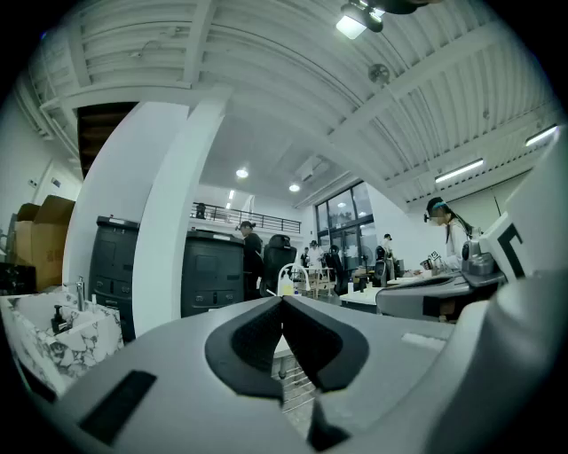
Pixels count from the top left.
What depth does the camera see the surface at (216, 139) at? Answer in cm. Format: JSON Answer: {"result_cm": 395.6}
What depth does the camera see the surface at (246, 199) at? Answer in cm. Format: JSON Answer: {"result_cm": 661.1}
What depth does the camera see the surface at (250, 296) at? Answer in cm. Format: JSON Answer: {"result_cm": 143.1}
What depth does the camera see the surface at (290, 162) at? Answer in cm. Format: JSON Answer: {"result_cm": 501.4}
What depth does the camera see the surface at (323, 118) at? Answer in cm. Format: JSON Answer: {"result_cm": 142.4}
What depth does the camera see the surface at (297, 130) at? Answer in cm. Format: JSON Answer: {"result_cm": 142.0}
